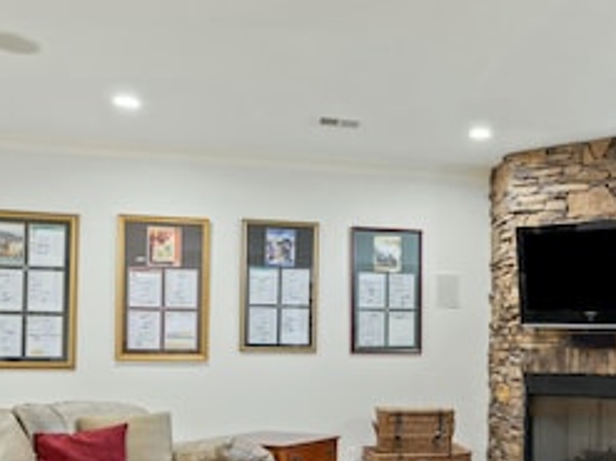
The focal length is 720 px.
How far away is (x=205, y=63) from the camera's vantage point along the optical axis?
392 cm

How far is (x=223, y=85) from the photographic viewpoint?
4.20 metres

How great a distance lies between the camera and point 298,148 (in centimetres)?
528

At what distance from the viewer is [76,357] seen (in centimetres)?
523

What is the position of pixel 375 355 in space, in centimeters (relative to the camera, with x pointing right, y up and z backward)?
(51, -93, -529)

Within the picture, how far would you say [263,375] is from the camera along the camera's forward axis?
527 cm

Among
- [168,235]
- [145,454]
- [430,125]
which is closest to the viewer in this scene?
[145,454]

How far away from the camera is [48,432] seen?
372 cm

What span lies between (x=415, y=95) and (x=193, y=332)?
235 cm

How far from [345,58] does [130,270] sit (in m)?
2.42

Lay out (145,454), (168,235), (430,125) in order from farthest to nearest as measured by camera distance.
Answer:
(168,235)
(430,125)
(145,454)

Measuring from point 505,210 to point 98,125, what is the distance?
270 centimetres

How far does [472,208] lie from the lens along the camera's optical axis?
5446 millimetres

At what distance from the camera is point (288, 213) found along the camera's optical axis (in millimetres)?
5465

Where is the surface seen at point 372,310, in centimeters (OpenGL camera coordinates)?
(50, -60, -534)

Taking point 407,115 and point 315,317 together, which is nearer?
point 407,115

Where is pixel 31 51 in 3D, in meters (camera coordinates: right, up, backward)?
(-1.24, 0.81, -3.97)

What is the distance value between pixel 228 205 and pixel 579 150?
8.20ft

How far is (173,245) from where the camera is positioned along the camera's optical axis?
5377 millimetres

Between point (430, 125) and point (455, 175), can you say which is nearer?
point (430, 125)

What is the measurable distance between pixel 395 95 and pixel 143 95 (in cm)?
140

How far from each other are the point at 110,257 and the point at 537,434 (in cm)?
319

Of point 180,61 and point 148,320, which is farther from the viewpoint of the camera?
point 148,320
